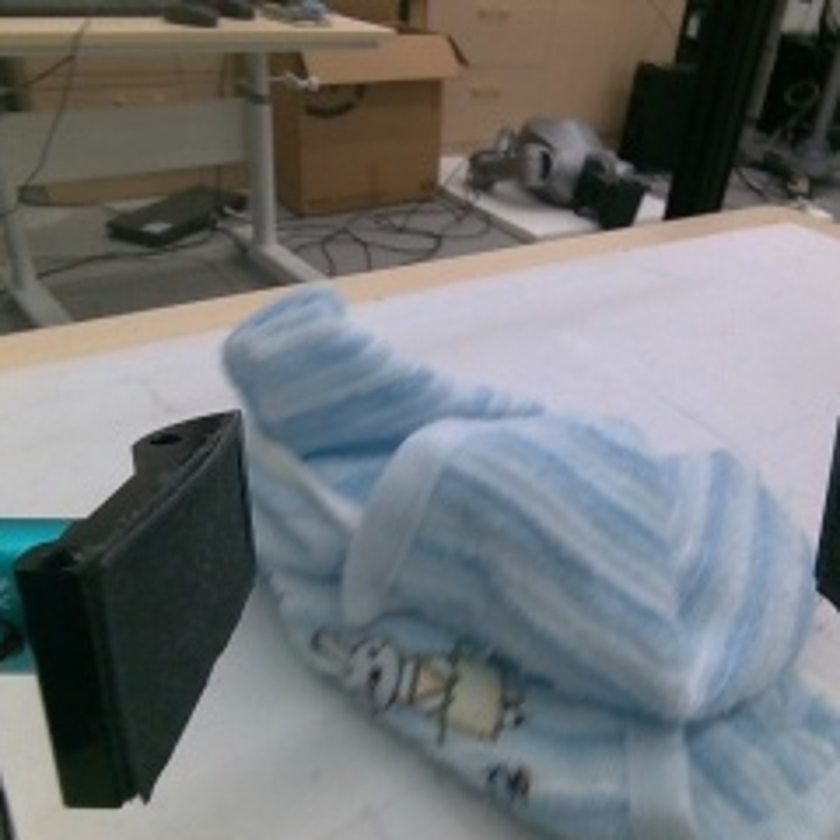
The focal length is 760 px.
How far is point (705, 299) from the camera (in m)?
0.48
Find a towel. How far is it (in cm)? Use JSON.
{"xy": [537, 579], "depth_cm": 18.7}
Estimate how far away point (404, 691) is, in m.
0.20
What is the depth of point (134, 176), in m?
2.28
